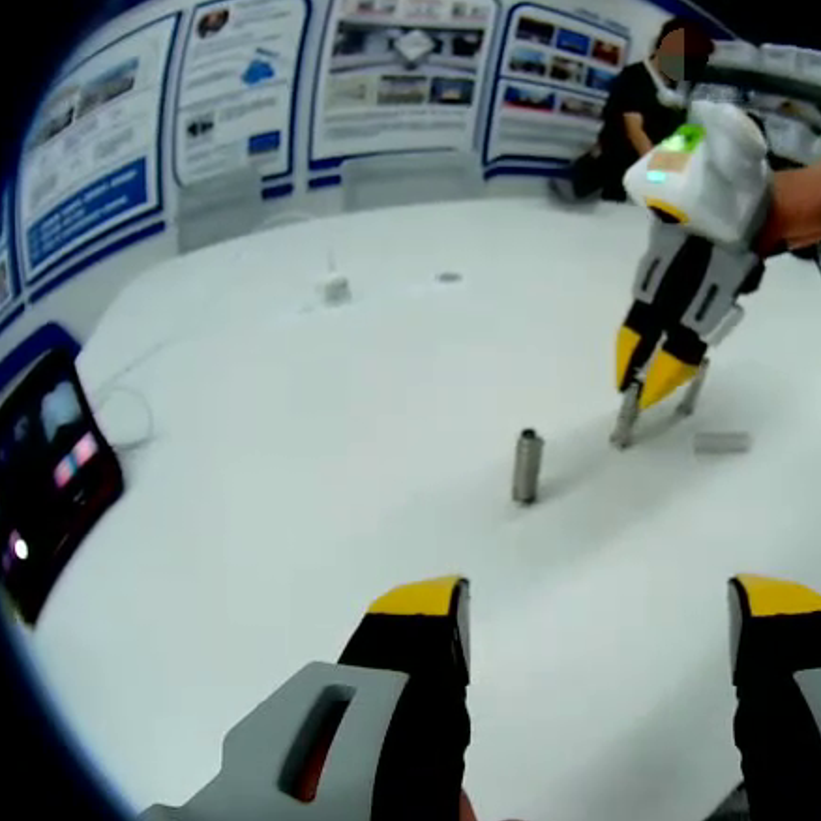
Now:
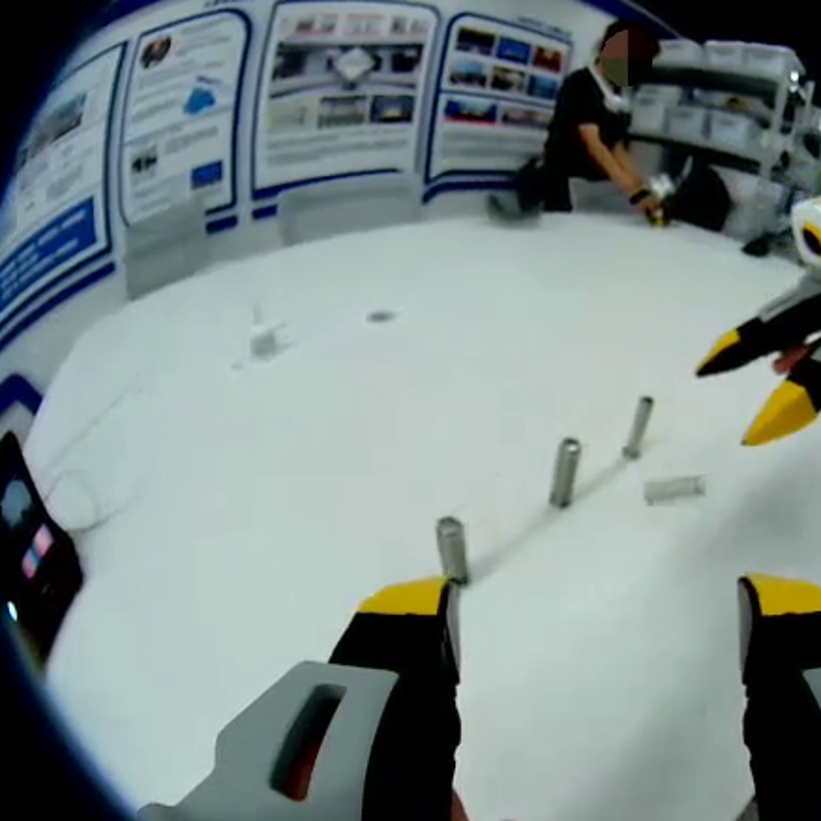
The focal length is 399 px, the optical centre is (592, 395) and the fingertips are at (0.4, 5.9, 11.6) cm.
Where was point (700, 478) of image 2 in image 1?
[746, 435]
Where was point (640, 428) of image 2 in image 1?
[694, 390]
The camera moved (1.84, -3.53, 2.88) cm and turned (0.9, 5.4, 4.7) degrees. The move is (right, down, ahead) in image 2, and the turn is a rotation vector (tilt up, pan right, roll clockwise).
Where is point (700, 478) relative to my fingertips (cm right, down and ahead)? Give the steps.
Same point in image 1: (746, 435)
Lens distortion: small
Corrected for the turn = (746, 435) rotated by (-0.9, -5.4, -4.7) degrees = (707, 429)
Disparity in y = 429 - 478 = -49 px
Pixels from centre = 429 - 395 = 34 px
Depth = (focal length · move down - pixels from centre · move ahead) / disparity = (399 · (-3.53) - 34 · 2.88) / (-49) = (-1408.47 - 97.92) / (-49) = -1506.39 / (-49) = 30.7 cm
Right of the camera ≈ 8.7 cm
Down from the camera ≈ 6.7 cm
Offset = (right, down, depth) - fingertips = (8.7, 6.7, 30.7) - (0.4, 5.9, 11.6) = (8.3, 0.8, 19.1) cm
Would closing now pinch that exact spot? no
